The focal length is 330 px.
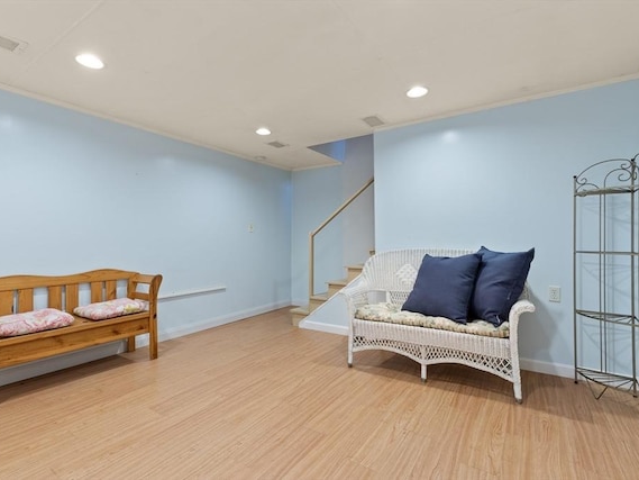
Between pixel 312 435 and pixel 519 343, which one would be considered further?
pixel 519 343

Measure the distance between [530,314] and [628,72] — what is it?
1.88 meters

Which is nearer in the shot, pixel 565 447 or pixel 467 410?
pixel 565 447

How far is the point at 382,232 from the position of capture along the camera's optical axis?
3471 mm

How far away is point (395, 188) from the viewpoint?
3.40 metres

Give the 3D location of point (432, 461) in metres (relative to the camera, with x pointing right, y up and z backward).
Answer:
(0.54, -1.06, -1.61)

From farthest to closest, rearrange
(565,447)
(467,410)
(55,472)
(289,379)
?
(289,379), (467,410), (565,447), (55,472)

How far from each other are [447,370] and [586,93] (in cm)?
241

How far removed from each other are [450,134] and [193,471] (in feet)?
10.4

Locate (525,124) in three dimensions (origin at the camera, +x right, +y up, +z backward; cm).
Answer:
(170, 96, -282)

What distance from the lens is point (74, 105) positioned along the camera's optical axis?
276 cm

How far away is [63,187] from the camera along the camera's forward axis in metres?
2.72

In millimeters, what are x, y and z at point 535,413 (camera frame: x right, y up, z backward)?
(1308, -1053, -2065)

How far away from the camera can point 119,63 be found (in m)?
2.14

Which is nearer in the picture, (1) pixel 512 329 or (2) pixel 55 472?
(2) pixel 55 472

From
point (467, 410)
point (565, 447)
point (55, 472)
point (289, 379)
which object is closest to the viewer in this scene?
point (55, 472)

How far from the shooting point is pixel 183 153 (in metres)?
3.74

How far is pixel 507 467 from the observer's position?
1.57 m

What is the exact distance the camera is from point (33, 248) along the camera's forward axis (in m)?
2.53

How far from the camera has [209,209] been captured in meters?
4.05

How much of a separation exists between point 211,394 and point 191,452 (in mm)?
644

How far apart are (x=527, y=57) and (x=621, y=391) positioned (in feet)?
7.67

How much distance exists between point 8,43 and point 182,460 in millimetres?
2552
